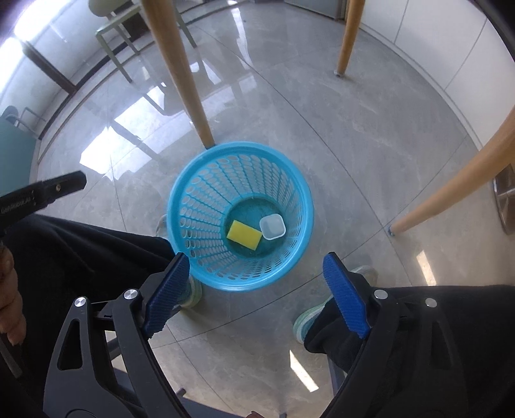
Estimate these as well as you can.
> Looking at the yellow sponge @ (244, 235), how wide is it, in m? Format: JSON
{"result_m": 0.058}
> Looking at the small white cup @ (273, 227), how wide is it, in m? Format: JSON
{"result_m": 0.062}
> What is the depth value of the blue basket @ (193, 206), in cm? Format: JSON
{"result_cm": 42.3}
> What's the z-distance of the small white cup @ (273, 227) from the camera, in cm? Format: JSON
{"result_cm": 50.0}
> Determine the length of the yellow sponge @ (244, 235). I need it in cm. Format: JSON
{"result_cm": 9.3}
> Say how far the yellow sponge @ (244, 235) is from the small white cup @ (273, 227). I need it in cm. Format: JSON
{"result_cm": 9.8}
